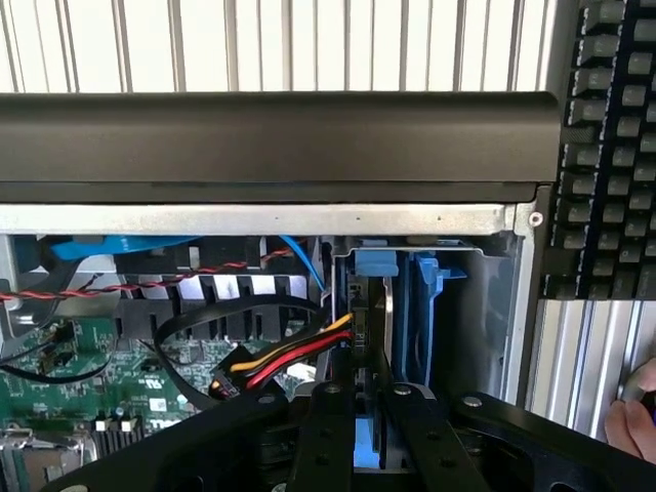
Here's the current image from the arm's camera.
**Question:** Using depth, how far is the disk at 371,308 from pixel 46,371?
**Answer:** 29.4 cm

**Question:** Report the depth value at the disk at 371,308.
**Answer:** 16.8 cm

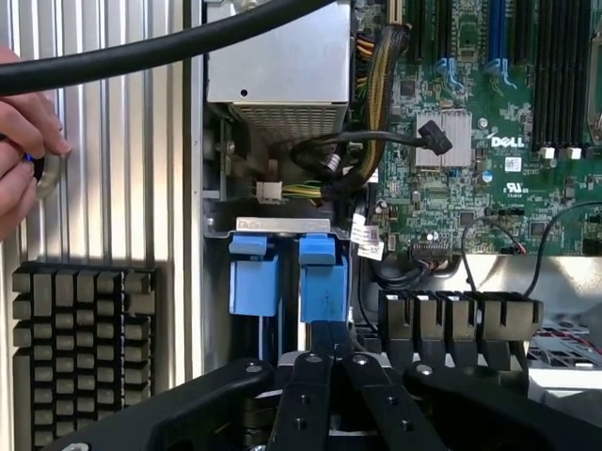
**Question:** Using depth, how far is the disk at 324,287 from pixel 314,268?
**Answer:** 1.0 cm

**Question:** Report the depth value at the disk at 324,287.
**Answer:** 17.4 cm

